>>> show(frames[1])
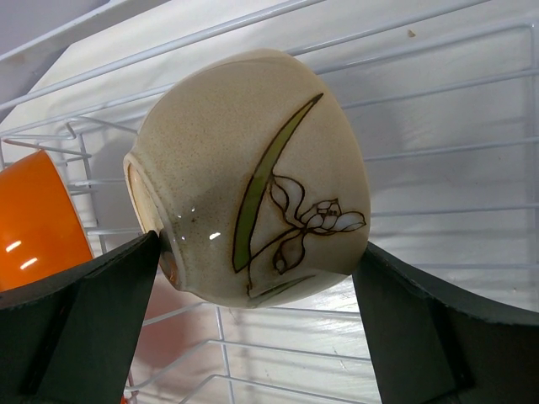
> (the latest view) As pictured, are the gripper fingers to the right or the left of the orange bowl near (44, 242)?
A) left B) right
B)
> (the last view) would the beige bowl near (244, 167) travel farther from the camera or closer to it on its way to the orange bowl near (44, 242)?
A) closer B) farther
B)
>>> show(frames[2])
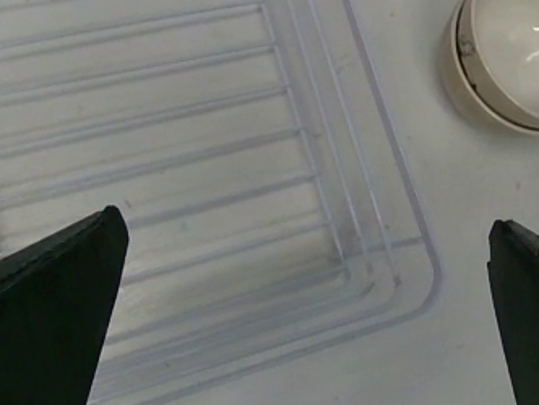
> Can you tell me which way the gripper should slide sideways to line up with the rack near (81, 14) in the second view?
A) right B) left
B)
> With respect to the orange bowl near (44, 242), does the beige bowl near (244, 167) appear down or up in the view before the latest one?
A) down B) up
B)
